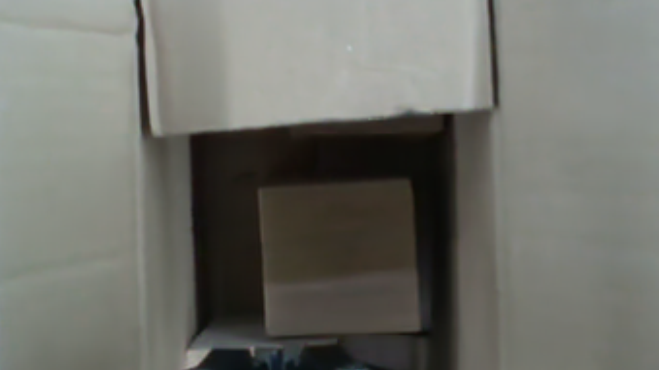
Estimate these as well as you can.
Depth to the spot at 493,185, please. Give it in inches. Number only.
10.4
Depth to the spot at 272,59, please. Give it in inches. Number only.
10.2
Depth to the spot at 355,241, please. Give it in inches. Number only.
13.5
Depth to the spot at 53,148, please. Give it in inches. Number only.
9.0
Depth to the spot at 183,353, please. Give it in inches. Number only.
13.2
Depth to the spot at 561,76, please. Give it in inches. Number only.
9.7
